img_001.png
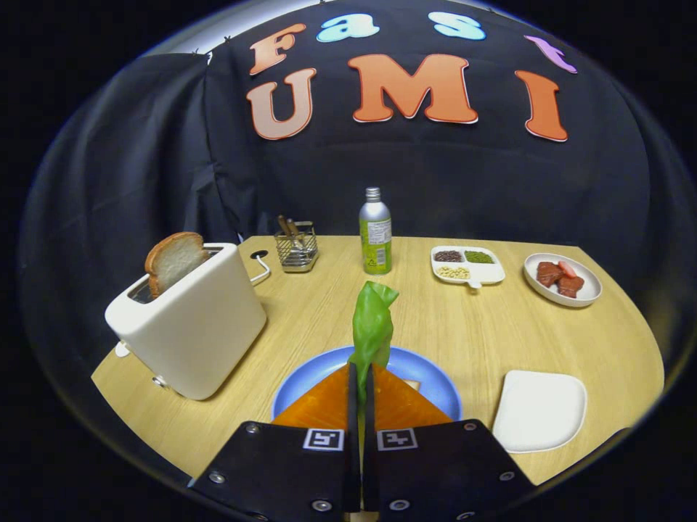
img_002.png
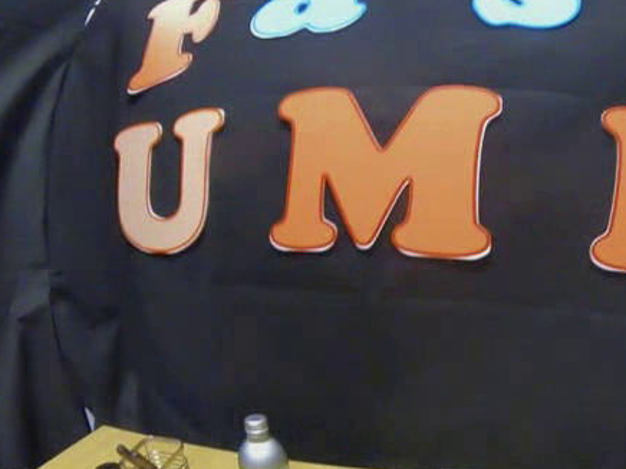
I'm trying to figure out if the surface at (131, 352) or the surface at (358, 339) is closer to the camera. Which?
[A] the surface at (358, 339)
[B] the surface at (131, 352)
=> [A]
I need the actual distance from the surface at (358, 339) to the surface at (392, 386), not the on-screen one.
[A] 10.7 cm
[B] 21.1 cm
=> [A]
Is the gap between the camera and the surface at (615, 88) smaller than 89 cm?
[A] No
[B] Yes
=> [B]
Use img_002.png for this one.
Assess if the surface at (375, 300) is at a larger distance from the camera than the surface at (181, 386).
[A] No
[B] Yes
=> [A]
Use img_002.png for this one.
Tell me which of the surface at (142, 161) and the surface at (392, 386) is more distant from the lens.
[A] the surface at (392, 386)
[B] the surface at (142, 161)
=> [B]
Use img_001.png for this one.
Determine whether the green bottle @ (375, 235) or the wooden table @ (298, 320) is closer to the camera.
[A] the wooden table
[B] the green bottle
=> [A]
